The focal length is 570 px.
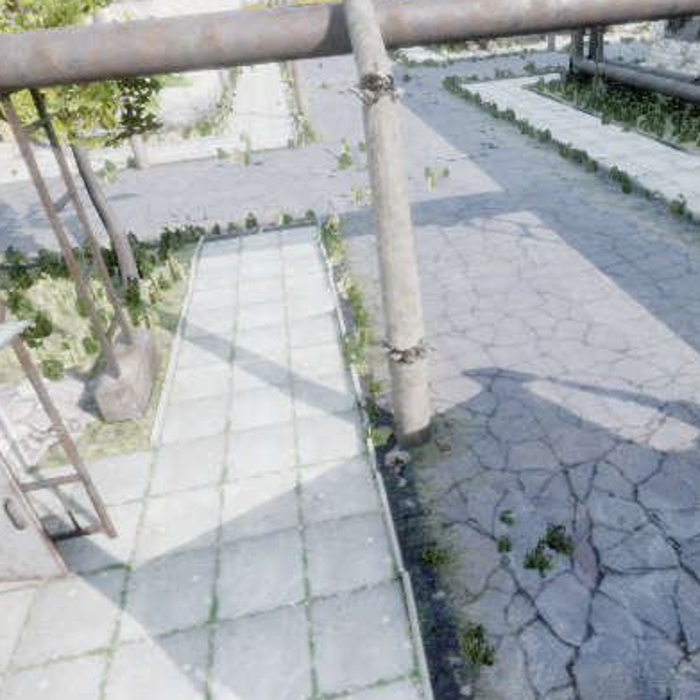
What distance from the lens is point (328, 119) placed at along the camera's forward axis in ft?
87.3

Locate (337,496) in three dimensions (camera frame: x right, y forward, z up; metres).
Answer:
(-0.13, 7.48, -1.86)

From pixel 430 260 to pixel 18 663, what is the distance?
9.87m

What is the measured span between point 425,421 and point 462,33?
16.6 ft

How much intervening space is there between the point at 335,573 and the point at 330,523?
0.70 m

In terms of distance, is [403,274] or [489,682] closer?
[489,682]

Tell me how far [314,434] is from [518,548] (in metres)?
3.34

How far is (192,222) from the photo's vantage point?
54.5 feet

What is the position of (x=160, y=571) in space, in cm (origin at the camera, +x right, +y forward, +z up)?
(-215, 693, -253)

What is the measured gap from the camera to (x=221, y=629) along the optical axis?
6.23 meters

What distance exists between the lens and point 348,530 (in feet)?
23.0

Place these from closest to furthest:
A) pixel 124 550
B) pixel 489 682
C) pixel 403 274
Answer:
1. pixel 489 682
2. pixel 403 274
3. pixel 124 550

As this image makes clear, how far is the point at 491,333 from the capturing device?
10.1 meters

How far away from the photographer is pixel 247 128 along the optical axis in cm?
2664

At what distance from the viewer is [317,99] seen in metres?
31.2

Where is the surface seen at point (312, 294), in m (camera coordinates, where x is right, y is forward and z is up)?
(-0.74, 12.01, 1.19)

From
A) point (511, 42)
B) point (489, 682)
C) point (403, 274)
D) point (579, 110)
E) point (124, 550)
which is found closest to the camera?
point (489, 682)

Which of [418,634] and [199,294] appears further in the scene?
[199,294]

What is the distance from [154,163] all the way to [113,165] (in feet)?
4.84

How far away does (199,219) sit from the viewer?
16.7 m

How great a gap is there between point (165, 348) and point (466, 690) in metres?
7.91

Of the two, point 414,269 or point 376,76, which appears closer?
point 376,76

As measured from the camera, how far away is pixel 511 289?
11346 mm
